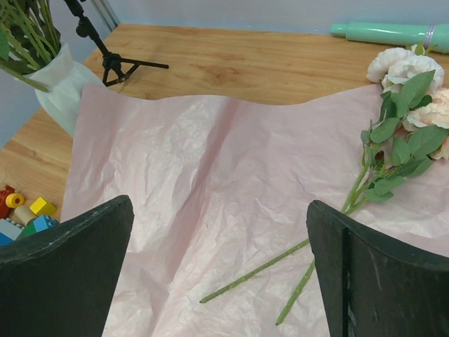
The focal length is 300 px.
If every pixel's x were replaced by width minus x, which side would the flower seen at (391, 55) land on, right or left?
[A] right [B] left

[B] left

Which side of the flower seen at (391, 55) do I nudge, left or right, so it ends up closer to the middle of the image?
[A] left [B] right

[B] right

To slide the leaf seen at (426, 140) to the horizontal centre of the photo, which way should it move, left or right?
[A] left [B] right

[A] left

